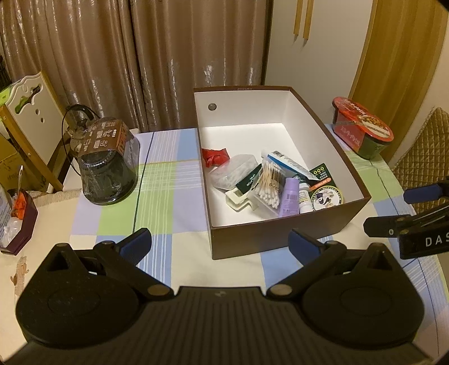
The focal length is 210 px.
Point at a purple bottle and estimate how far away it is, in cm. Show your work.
Location: (290, 196)
Edges: (281, 197), (299, 197)
Apparent span = 299 - 281 = 18 px
True span ≈ 3.0 cm
Distance from the camera = focal length * true span / apparent span = 210 * 3.0 / 18 = 35.0 cm
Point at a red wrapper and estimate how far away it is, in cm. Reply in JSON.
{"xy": [214, 156], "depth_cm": 41.0}
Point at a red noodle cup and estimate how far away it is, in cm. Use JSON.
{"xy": [364, 129], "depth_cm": 40.2}
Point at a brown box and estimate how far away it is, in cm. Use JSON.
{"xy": [252, 239], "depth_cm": 26.0}
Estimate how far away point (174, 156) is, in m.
0.451
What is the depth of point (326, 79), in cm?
63.2
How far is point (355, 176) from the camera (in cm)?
28.3
